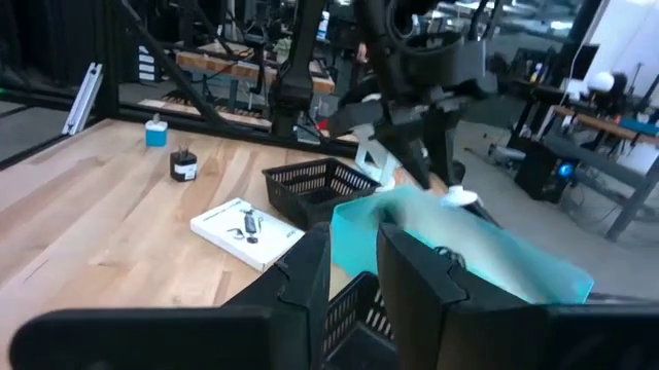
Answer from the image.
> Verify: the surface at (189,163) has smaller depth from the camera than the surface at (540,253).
no
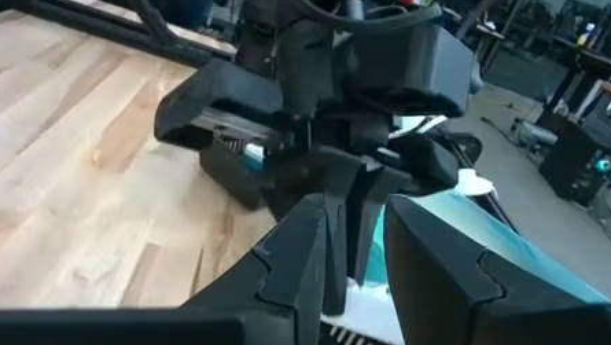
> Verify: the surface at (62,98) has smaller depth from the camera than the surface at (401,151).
no
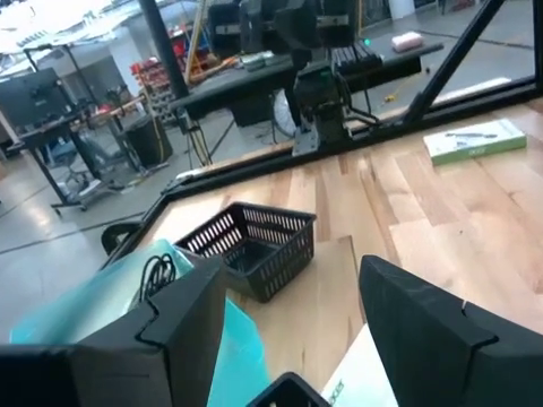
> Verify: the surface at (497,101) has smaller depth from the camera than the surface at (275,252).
no
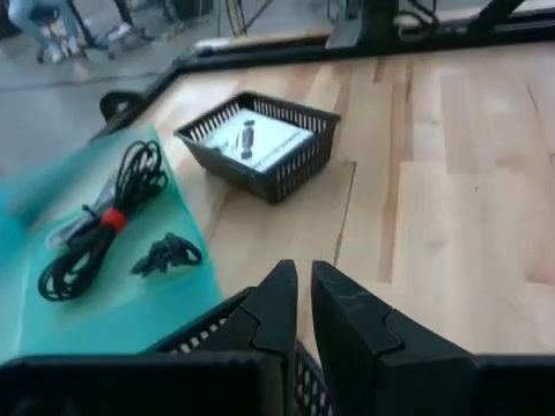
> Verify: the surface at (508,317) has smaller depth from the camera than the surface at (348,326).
no
